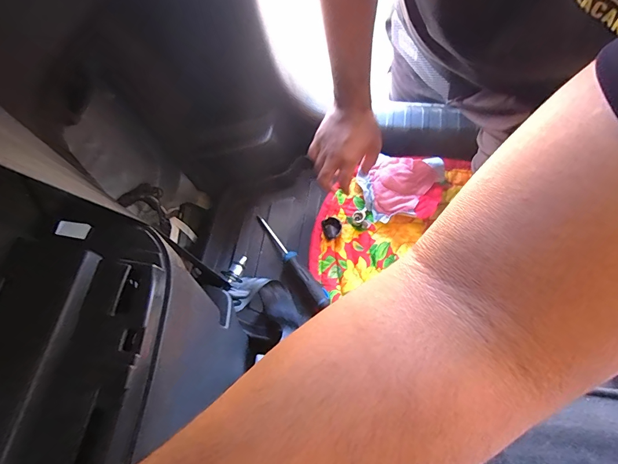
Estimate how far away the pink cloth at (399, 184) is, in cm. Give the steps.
Edge pixels: (354, 180), (445, 180)
True span parallel to the image plane ≈ 15.7 cm
Span in pixels = 445 - 354 = 91 px
Focal length ≈ 380 px
Distance from the camera = focal length * true span / span in pixels = 380 * 15.7 / 91 = 65.6 cm
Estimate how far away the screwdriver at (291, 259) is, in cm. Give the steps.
Edge pixels: (260, 216), (323, 309)
True span parallel to the image plane ≈ 18.7 cm
Span in pixels = sqrt((323 - 260)^2 + (309 - 216)^2) = 112 px
Distance from the camera = focal length * true span / span in pixels = 380 * 18.7 / 112 = 63.4 cm
